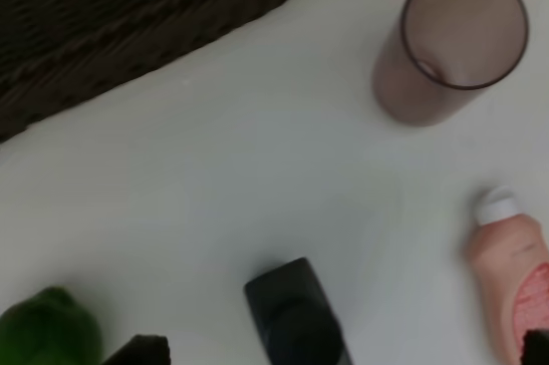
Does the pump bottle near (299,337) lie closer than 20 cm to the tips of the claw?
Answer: Yes
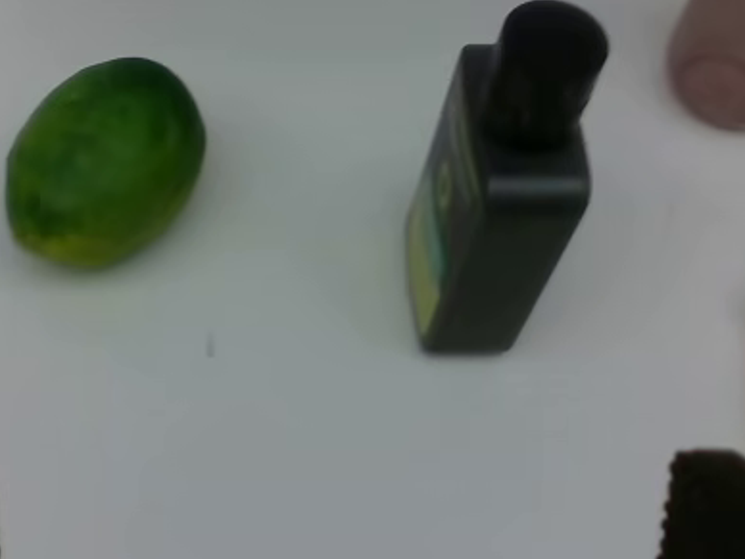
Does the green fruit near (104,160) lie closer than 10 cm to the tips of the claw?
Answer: No
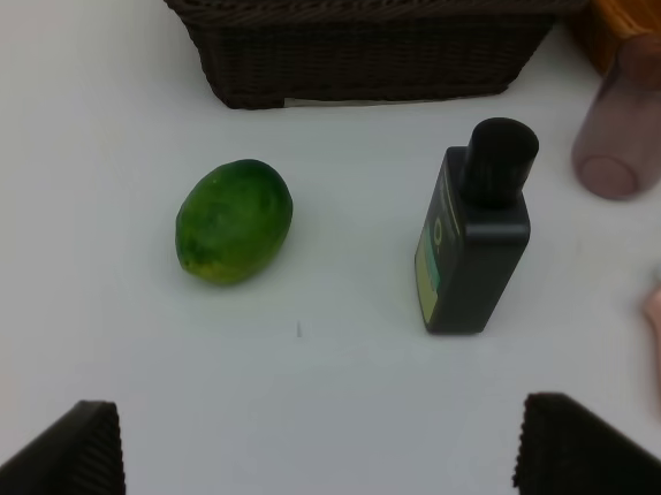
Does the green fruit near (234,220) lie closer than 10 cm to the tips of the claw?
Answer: No
